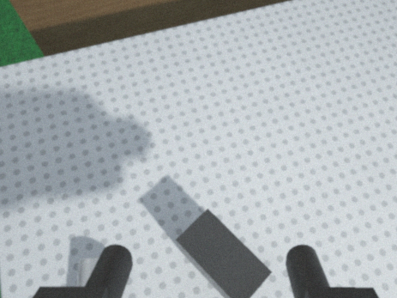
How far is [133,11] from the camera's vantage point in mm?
669

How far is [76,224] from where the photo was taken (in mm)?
298

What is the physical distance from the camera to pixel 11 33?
1.533 metres

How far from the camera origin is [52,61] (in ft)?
1.214

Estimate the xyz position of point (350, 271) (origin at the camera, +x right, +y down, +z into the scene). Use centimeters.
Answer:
(12.6, 10.1, 27.9)

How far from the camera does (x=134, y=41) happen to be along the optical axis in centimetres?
38.1

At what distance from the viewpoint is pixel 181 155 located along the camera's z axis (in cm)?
32.4

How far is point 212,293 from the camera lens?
0.900ft

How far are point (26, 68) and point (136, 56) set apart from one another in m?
0.114

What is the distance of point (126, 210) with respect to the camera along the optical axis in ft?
0.994

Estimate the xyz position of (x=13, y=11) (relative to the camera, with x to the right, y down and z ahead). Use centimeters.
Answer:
(-83.2, -61.9, 158.7)

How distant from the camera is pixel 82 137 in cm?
33.3

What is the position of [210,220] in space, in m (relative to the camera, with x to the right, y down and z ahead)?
(0.009, 0.051, 0.247)
